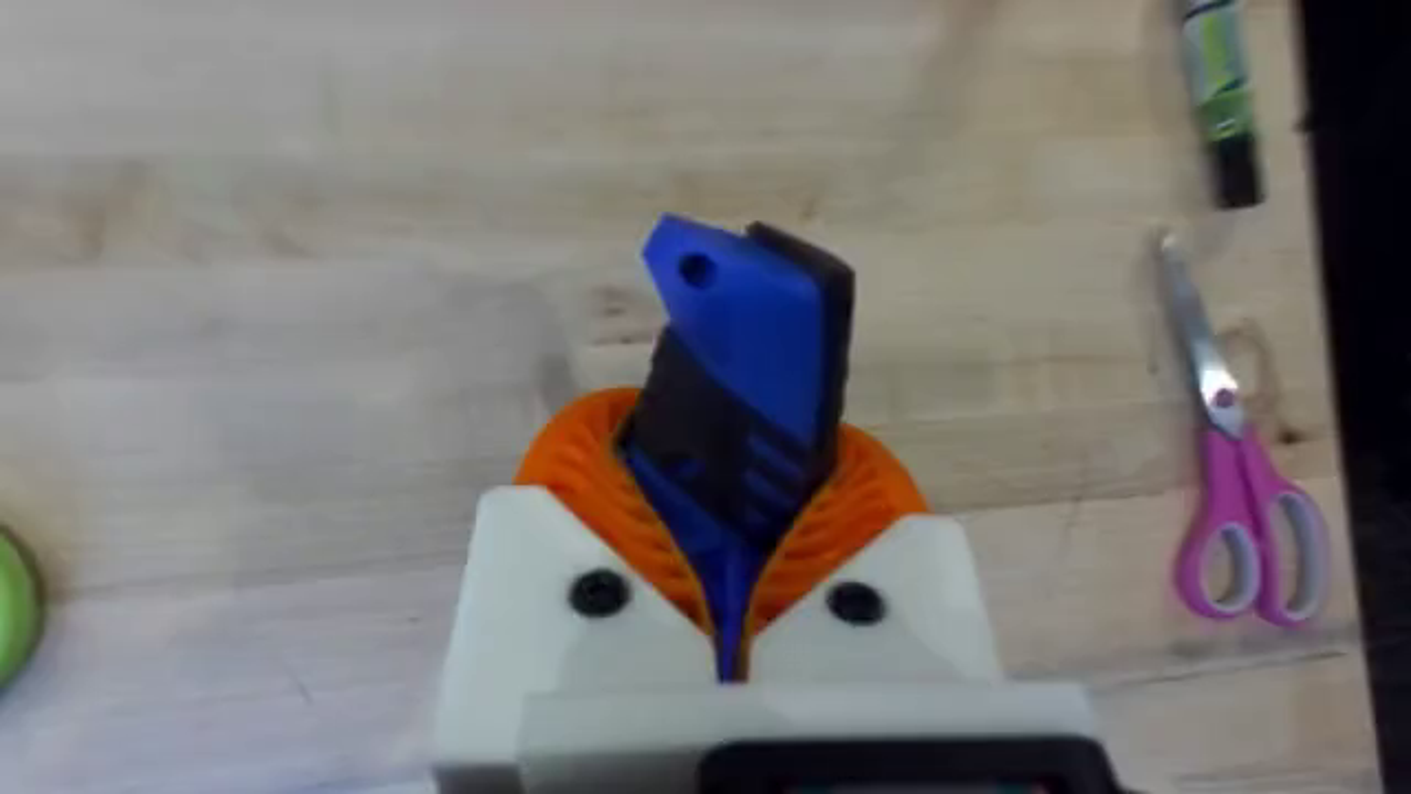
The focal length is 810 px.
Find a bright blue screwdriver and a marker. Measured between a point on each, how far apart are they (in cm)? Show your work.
Bright blue screwdriver: at (746, 362), depth ≈ 17.0 cm
Marker: at (1213, 89), depth ≈ 41.2 cm
Offset in the image plane ≈ 28.9 cm
Depth offset = 41.2 - 17.0 = 24.2 cm
Total distance = √(offset in the image plane² + depth offset²) = √(28.9² + 24.2²) = 37.7 cm
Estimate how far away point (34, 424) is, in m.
0.33
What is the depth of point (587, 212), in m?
0.38
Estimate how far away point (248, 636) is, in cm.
33.8
